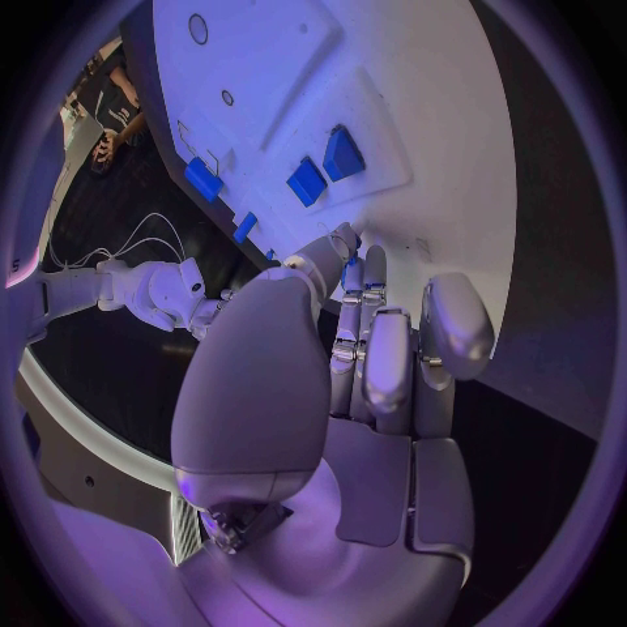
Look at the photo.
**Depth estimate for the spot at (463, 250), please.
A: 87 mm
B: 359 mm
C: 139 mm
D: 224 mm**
A

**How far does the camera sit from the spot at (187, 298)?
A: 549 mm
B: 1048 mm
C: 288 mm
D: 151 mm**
C

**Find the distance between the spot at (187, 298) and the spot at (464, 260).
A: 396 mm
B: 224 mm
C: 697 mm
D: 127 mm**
A

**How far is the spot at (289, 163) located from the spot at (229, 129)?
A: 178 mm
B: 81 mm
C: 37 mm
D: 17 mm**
B

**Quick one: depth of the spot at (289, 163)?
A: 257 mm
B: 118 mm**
B

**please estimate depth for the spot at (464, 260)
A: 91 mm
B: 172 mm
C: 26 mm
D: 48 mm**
A

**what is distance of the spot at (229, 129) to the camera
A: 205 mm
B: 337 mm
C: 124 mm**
C

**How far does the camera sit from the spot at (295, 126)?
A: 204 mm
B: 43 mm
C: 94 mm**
C

